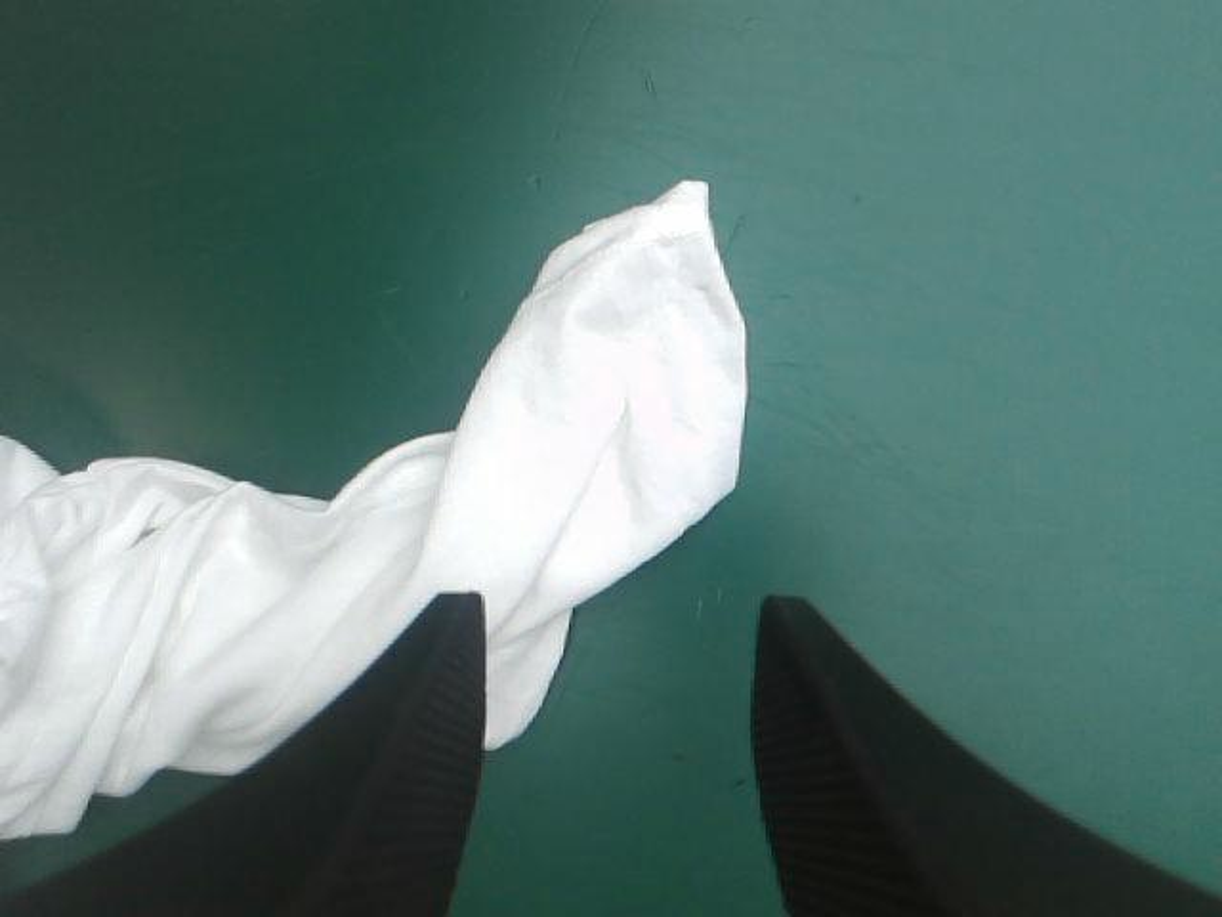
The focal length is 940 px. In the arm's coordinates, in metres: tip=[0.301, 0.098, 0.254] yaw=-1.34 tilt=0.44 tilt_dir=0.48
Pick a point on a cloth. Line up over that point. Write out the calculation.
Cloth: pixel (188, 610)
Where the gripper would land: (674, 554)
Offset right in the picture ≈ -0.148 m
Offset up in the picture ≈ -0.020 m
Picture right, in the arm's axes = (cos(yaw), sin(yaw)) = (cos(-1.34), sin(-1.34)) = (0.229, -0.973)
Picture up, in the arm's axes = (-sin(yaw), cos(yaw)) = (0.973, 0.229)
Move = offset right * picture right + offset up * picture up = -0.148 * (0.229, -0.973) + (-0.020) * (0.973, 0.229) = (-0.053, 0.139) m
Target = tip + move = (0.301, 0.098) + (-0.053, 0.139) = (0.248, 0.237) m
Distance to move = sqrt((-0.053)^2 + 0.139^2) = 0.149 m
Lined up before the move (within 0.02 m)? 0.149 >= 0.02, so no
